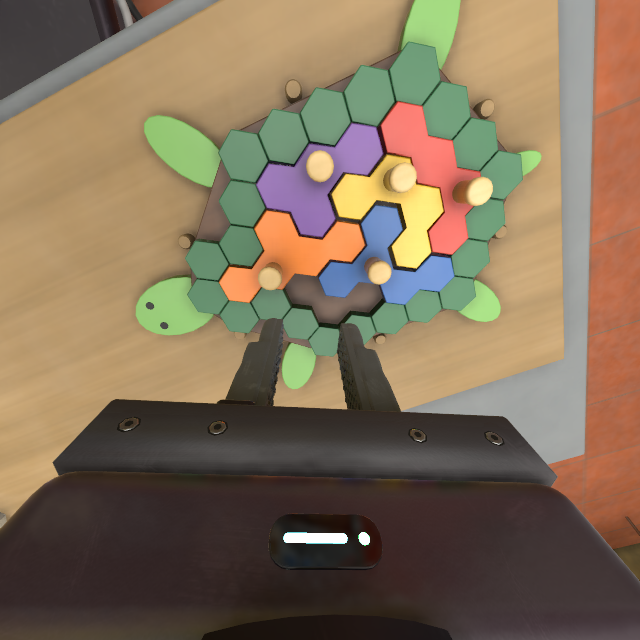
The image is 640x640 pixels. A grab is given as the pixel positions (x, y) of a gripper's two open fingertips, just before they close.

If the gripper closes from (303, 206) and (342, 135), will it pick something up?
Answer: Yes

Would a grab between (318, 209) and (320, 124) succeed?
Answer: Yes

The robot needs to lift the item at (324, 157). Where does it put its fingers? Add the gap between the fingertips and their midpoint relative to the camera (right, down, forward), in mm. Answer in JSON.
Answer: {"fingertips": [[288, 159], [349, 179]], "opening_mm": 37, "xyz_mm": [0, -87, 158]}

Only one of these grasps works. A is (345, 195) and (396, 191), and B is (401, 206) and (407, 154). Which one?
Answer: B

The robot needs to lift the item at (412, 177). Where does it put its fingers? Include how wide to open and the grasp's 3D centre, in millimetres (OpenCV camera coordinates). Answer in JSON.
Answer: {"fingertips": [[390, 144], [398, 212]], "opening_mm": 37, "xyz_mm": [45, -83, 162]}

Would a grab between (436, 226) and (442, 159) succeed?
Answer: No

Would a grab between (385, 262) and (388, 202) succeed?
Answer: No

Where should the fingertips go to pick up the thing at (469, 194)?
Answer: [[460, 224], [469, 157]]

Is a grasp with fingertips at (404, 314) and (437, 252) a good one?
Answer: No

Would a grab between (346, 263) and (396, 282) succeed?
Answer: Yes

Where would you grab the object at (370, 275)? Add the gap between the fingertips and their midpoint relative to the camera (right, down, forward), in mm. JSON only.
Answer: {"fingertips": [[355, 286], [395, 246]], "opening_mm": 37, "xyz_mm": [37, -35, 182]}

